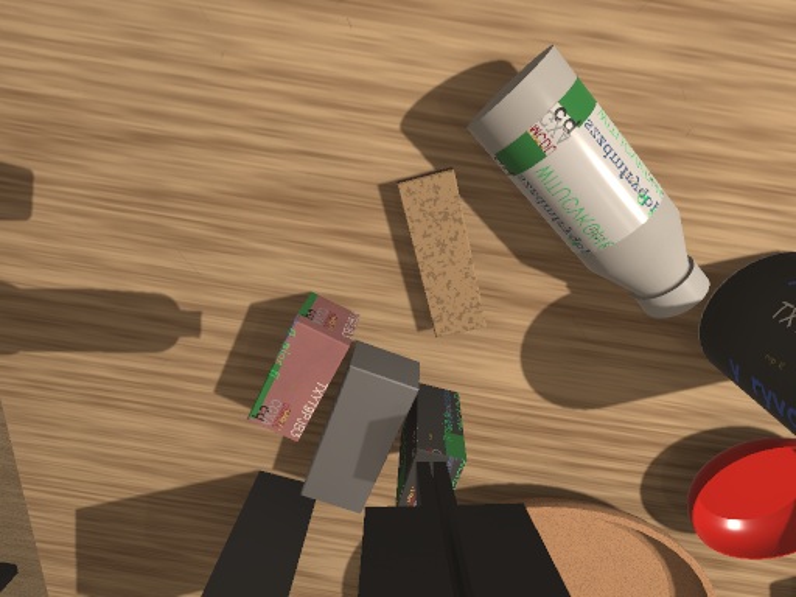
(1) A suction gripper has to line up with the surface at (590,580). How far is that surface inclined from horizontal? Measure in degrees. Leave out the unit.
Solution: 0
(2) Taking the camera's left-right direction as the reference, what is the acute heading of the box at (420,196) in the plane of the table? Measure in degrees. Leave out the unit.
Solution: 75
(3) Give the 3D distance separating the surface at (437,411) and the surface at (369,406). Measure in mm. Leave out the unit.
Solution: 38
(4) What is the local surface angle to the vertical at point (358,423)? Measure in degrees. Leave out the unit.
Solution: 90
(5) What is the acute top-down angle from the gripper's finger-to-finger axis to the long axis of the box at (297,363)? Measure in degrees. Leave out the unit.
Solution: 62
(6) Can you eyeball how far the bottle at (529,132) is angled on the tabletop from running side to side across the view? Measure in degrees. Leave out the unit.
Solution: 46
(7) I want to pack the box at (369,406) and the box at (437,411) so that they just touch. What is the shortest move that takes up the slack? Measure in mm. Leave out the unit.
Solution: 4
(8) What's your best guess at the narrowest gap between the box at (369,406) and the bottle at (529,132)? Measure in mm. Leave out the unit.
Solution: 103
